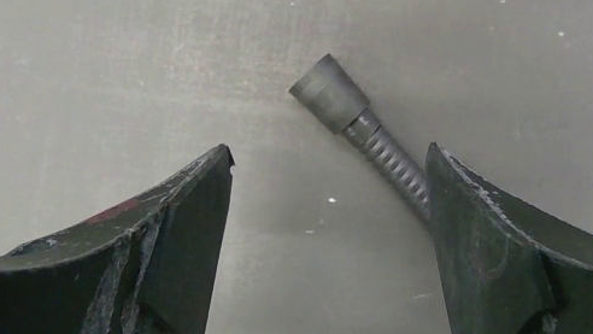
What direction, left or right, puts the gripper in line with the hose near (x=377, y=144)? right
